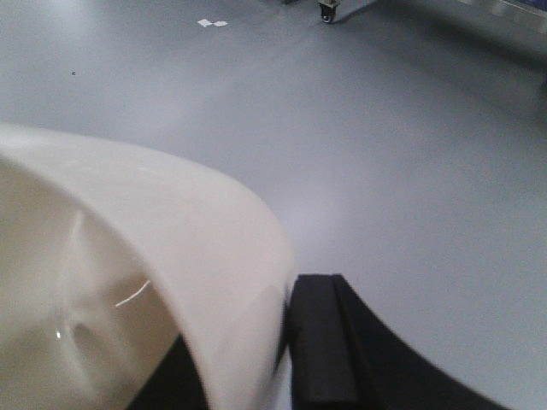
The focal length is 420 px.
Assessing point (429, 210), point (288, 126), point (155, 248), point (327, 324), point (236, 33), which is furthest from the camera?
point (236, 33)

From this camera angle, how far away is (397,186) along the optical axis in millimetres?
1388

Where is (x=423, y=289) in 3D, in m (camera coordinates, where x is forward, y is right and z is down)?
(1.157, 0.411, 0.269)

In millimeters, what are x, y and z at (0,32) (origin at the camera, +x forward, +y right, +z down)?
(2037, -1305, -764)

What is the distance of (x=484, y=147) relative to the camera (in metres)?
1.494

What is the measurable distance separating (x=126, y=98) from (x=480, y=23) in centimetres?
165.4

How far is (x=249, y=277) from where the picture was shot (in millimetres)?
117

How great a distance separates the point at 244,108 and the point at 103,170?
146.1 centimetres

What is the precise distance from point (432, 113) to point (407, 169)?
12.81 inches

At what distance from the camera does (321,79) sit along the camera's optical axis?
176.1cm

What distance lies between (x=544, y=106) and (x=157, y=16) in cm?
176.2

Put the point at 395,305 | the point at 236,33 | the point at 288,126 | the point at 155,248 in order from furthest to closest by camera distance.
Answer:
the point at 236,33
the point at 288,126
the point at 395,305
the point at 155,248

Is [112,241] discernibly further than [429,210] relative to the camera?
No

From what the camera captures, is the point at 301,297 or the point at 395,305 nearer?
the point at 301,297

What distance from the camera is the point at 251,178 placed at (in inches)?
55.82

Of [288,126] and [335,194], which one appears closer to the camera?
[335,194]

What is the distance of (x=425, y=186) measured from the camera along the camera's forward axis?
1.387 m

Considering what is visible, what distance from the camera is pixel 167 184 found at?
0.227 meters

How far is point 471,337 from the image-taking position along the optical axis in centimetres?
107.2

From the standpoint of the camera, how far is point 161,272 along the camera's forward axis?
0.148 m

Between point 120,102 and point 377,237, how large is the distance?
1123 mm

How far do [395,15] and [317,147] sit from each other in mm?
994

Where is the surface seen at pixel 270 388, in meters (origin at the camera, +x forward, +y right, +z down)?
(0.102, 0.000, 0.048)
